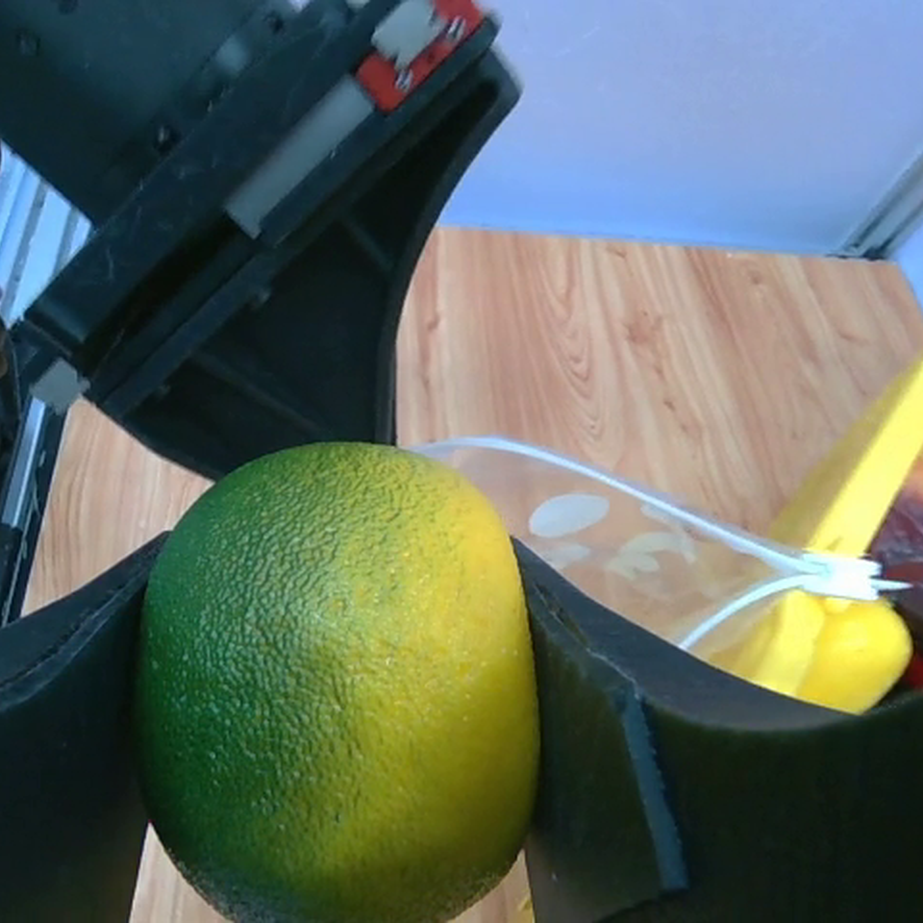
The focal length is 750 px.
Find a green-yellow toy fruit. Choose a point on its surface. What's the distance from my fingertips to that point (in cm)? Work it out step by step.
Where the fingertips would meet: pixel (340, 555), depth ≈ 14.9 cm
Green-yellow toy fruit: pixel (341, 673), depth ≈ 9.2 cm
Forward = object depth − fingertip depth = 9.2 − 14.9 = -5.7 cm
Right of the fingertips ≈ 0.3 cm
Down from the fingertips ≈ 0.7 cm
Straight-line distance = √(forward² + right² + down²) = √((-5.7)² + 0.3² + 0.7²) = 5.8 cm
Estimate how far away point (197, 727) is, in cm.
9.5
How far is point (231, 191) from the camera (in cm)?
11.7
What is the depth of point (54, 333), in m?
0.124
